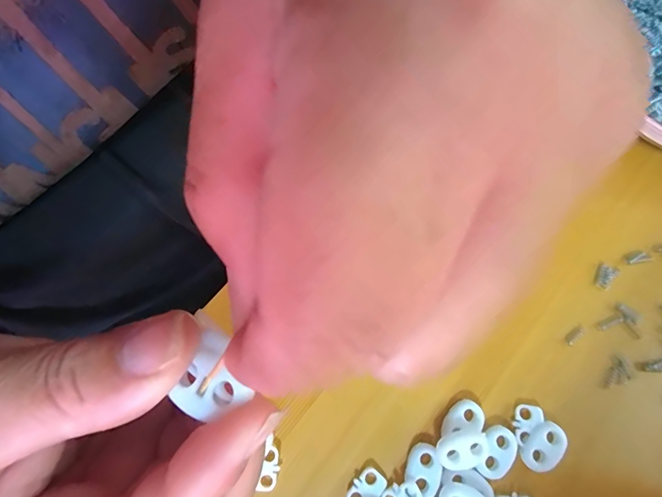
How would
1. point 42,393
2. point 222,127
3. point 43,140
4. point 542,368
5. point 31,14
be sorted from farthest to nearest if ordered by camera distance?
point 542,368, point 43,140, point 31,14, point 42,393, point 222,127

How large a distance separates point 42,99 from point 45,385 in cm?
13.0

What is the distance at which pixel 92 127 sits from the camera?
0.173 meters

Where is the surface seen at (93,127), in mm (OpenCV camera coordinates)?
(-103, -52, 173)

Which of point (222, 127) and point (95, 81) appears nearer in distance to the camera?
point (222, 127)

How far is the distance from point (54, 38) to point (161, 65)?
0.038m

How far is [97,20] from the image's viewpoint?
15.2 cm

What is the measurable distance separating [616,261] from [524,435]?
0.329ft

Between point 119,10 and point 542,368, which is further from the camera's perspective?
point 542,368

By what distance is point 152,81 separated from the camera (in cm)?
17.5

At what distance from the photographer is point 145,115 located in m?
0.207

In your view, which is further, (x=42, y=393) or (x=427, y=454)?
(x=427, y=454)

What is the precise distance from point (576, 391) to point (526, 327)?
1.39 inches

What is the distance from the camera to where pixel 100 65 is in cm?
16.1

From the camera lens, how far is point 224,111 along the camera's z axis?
63mm

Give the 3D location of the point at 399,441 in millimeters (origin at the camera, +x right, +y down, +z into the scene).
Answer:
(31, 87, 181)

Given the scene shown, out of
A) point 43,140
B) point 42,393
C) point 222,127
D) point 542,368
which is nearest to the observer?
point 222,127

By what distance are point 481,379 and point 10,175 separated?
22.9 centimetres

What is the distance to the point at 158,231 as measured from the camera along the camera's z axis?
222 millimetres

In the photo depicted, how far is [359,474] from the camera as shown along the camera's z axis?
0.579 feet

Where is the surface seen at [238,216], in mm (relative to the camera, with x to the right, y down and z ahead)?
(-15, -5, 66)

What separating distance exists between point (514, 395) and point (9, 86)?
0.829 ft

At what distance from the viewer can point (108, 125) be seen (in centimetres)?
17.5
